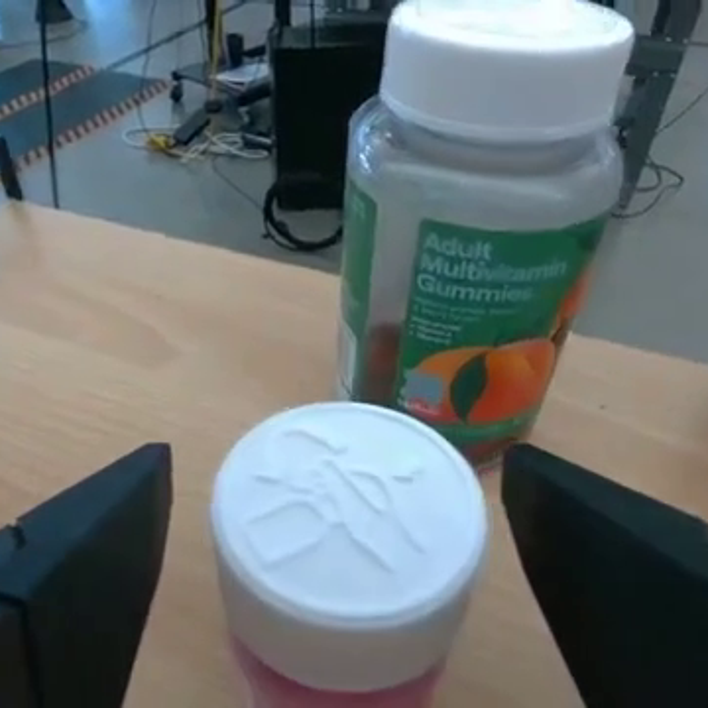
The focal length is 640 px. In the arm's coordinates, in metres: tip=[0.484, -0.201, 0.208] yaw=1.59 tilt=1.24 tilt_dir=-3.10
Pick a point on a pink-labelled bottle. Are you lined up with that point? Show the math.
Pink-labelled bottle: pixel (347, 530)
Spot straight below the gripper: (345, 465)
Offset right in the picture ≈ -0.001 m
Offset up in the picture ≈ -0.021 m
Picture right, in the arm's axes = (cos(yaw), sin(yaw)) = (cos(1.59), sin(1.59)) = (-0.019, 1.000)
Picture up, in the arm's axes = (-sin(yaw), cos(yaw)) = (-1.000, -0.019)
Move = offset right * picture right + offset up * picture up = -0.001 * (-0.019, 1.000) + (-0.021) * (-1.000, -0.019) = (0.021, -0.001) m
Target = tip + move = (0.484, -0.201) + (0.021, -0.001) = (0.505, -0.202) m
Distance to move = sqrt(0.021^2 + (-0.001)^2) = 0.021 m
Lined up (within 0.02 m)? 0.021 >= 0.02, so no
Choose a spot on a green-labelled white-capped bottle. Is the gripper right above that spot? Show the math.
Green-labelled white-capped bottle: pixel (496, 235)
Spot straight below the gripper: (345, 465)
Offset right in the picture ≈ 0.034 m
Offset up in the picture ≈ 0.045 m
Picture right, in the arm's axes = (cos(yaw), sin(yaw)) = (cos(1.59), sin(1.59)) = (-0.019, 1.000)
Picture up, in the arm's axes = (-sin(yaw), cos(yaw)) = (-1.000, -0.019)
Move = offset right * picture right + offset up * picture up = 0.034 * (-0.019, 1.000) + 0.045 * (-1.000, -0.019) = (-0.046, 0.033) m
Target = tip + move = (0.484, -0.201) + (-0.046, 0.033) = (0.438, -0.168) m
Distance to move = sqrt((-0.046)^2 + 0.033^2) = 0.057 m
Lined up (within 0.02 m)? 0.057 >= 0.02, so no
